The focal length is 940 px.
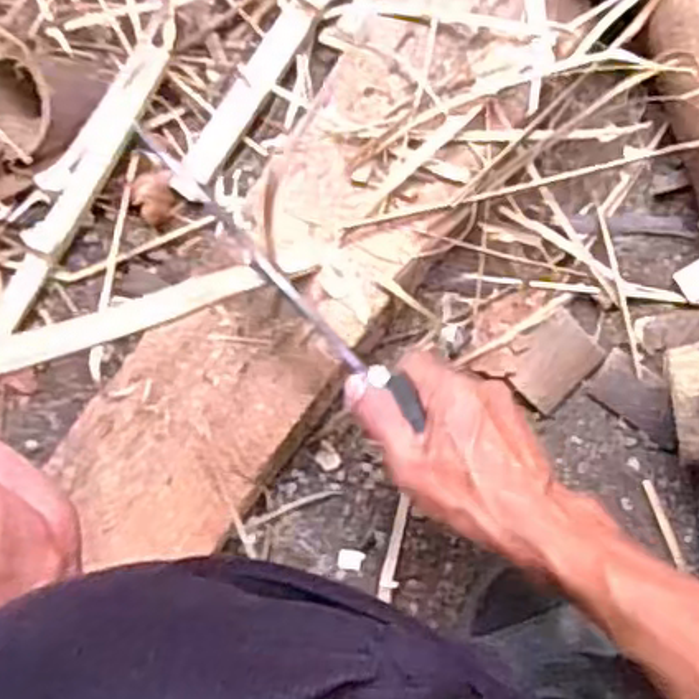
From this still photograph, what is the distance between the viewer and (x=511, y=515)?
460mm

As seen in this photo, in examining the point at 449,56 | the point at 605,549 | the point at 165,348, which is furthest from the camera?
the point at 165,348

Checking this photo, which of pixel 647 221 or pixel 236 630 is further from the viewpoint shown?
pixel 647 221

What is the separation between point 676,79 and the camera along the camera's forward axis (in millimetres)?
554

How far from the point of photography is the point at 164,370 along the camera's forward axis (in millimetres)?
661

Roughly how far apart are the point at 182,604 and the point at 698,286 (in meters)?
0.45

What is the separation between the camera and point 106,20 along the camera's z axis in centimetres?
72.5

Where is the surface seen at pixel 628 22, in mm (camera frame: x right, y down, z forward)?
(172, -203, 560)

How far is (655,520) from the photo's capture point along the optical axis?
2.055 feet

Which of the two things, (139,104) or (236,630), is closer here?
(236,630)

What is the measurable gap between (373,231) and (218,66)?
0.19m

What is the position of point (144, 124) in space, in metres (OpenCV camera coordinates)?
(-0.139, -0.159, 0.703)

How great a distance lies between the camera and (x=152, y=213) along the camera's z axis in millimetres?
702

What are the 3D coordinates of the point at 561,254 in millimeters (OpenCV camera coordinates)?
(145, -65, 630)

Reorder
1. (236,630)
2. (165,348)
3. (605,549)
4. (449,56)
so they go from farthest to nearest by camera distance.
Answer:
(165,348)
(449,56)
(605,549)
(236,630)

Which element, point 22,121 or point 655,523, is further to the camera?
point 22,121

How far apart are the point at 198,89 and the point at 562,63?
27.5cm

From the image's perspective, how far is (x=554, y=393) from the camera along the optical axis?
0.64 metres

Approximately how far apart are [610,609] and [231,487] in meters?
0.31

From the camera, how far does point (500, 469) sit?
47.7 centimetres

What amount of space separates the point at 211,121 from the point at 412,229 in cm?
17.9

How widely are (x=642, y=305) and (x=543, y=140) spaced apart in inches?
5.39

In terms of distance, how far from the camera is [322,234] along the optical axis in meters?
0.62
